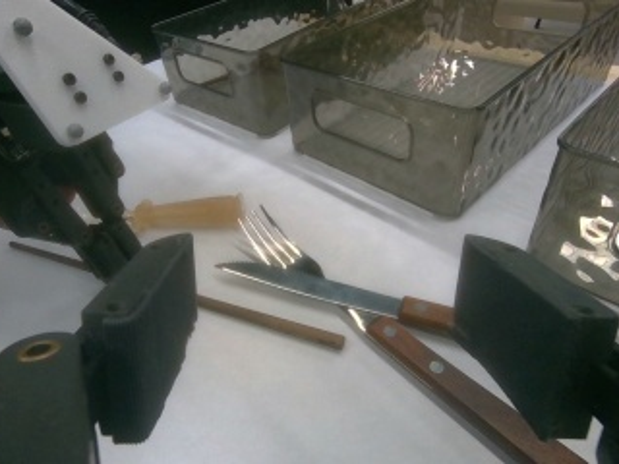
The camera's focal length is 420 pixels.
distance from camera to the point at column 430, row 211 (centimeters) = 28.0
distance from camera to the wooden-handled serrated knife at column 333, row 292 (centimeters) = 22.7
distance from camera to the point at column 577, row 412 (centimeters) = 7.3
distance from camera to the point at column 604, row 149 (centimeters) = 27.5
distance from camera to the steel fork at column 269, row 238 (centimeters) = 27.4
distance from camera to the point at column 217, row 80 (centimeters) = 36.7
